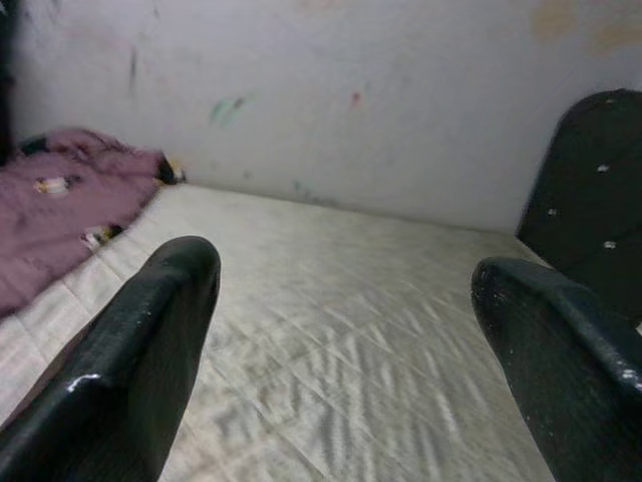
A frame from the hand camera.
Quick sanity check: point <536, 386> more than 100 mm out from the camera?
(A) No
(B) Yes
(A)

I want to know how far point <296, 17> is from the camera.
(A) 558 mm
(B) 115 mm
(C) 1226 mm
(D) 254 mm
(C)

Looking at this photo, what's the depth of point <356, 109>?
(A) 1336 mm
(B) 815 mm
(A)

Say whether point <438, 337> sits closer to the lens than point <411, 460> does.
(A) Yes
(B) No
(B)

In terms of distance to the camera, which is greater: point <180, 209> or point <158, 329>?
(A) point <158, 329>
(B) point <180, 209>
(B)

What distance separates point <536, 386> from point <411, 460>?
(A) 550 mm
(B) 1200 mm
(A)

